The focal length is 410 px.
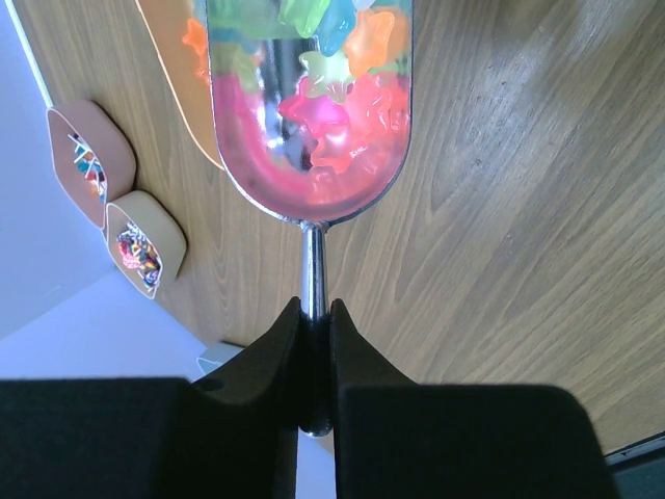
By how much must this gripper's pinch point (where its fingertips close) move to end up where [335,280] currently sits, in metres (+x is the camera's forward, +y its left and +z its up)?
(0.215, -0.006, -0.004)

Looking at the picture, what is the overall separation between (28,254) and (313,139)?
29.18 inches

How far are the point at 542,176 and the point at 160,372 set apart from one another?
721 millimetres

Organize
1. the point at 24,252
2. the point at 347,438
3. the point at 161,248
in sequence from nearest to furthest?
the point at 347,438
the point at 161,248
the point at 24,252

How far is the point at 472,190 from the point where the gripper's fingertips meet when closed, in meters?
0.130

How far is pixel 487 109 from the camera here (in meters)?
0.201

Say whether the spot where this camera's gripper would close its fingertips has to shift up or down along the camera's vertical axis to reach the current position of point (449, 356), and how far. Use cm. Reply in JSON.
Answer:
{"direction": "down", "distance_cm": 6.3}

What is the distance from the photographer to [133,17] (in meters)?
0.328

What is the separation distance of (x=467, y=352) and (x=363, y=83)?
253mm

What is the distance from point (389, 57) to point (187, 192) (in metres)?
0.375

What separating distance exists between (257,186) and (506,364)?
9.79 inches

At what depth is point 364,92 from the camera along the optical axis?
111mm

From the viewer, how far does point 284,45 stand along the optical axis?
0.106 meters

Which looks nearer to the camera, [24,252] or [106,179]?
[106,179]

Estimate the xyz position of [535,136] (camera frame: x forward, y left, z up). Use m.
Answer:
(0.194, -0.096, 0.057)

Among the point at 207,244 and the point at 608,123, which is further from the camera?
the point at 207,244

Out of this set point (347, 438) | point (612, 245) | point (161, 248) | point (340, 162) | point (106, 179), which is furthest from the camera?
point (161, 248)

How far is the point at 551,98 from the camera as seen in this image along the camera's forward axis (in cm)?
18.1

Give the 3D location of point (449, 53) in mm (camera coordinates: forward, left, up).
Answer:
(196, -56, 98)

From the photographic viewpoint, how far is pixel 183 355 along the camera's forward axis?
0.759m

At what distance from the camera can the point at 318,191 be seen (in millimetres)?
117

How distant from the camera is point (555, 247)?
22.0 centimetres

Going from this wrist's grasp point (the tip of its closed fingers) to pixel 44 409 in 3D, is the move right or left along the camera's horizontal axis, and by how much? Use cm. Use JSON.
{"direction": "left", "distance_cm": 1.7}

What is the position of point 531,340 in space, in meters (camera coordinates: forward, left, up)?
(0.266, -0.129, -0.056)

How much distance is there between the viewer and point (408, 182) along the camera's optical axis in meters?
0.255

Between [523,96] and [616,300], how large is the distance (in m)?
0.120

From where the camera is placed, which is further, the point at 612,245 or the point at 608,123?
the point at 612,245
